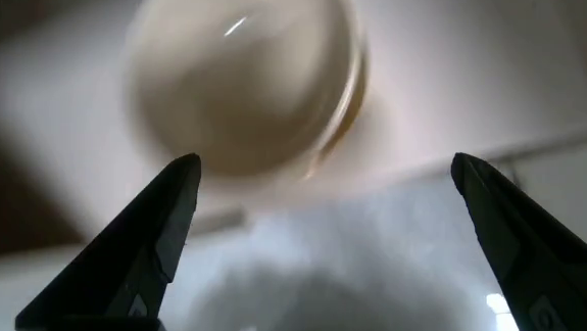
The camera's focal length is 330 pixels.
camera range to the spot at pixel column 307, row 234 = 26.1 inches
d(the spot at pixel column 275, row 291, the spot at pixel column 307, row 234) = 5.4 inches
the spot at pixel column 405, row 6-to-spot at pixel column 275, row 291 depth gap = 17.5 inches
straight-line distance the spot at pixel column 405, row 6 to the spot at pixel column 315, row 318 = 23.0 inches
the spot at pixel column 315, row 318 depth beyond the spot at pixel column 131, row 190 = 13.8 inches
closer: the spot at pixel column 380, row 89 or the spot at pixel column 360, row 239 = the spot at pixel column 380, row 89
